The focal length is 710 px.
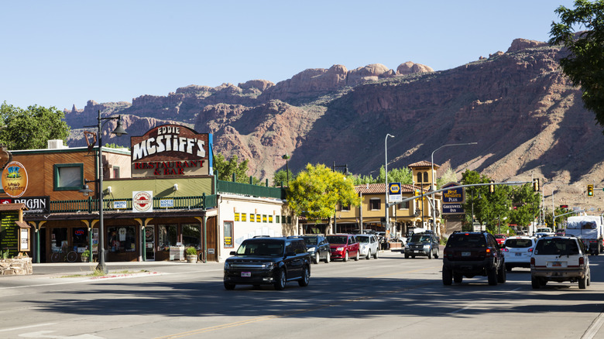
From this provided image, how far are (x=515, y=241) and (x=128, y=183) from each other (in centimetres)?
2938

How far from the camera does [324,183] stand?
218 feet

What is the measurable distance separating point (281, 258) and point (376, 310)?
23.2 ft

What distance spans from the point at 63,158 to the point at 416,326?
4521 centimetres

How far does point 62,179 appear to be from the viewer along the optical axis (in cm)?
5472

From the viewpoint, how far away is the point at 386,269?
3731cm

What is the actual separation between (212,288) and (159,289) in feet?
6.12

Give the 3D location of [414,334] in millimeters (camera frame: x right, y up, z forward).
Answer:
(2107, -3092, 13195)

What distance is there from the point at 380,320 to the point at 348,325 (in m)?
1.12

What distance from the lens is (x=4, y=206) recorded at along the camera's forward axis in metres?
44.2

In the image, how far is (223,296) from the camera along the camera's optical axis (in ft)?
71.8

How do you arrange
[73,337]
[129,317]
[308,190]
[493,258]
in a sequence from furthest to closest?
[308,190]
[493,258]
[129,317]
[73,337]

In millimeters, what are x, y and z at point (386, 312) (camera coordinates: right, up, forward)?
(2041, -3471, 17141)

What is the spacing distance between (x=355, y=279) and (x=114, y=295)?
35.4ft

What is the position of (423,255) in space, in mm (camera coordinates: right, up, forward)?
(8889, -6276, 51750)

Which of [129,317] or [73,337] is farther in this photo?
[129,317]

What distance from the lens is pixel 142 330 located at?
14.1 m

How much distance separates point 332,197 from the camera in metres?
67.0

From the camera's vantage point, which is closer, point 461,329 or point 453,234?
point 461,329

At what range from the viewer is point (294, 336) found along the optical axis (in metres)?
13.1

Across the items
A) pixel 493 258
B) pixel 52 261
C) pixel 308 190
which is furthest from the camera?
pixel 308 190

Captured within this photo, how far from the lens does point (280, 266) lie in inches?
942
